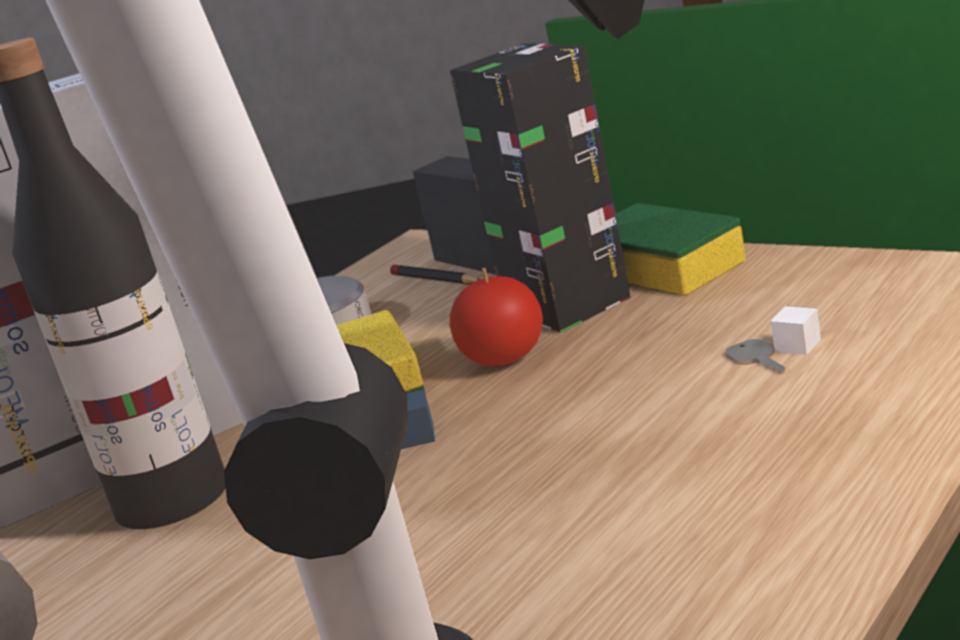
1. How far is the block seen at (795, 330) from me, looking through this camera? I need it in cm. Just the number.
79.9
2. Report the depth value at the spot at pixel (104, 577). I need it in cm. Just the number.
73.7
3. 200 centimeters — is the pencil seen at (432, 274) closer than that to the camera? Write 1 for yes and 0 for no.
1
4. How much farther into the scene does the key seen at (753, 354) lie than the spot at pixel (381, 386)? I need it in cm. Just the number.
31.4
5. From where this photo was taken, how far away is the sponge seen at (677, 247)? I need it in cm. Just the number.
92.3
